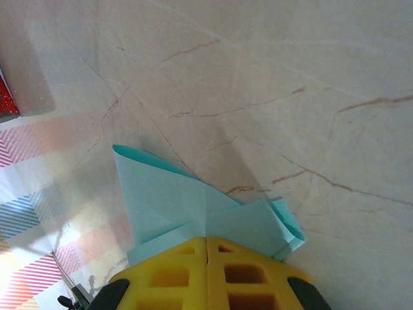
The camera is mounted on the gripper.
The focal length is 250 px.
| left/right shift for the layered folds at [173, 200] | left: 13mm |
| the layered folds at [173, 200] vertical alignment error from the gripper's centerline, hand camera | up: 14mm |
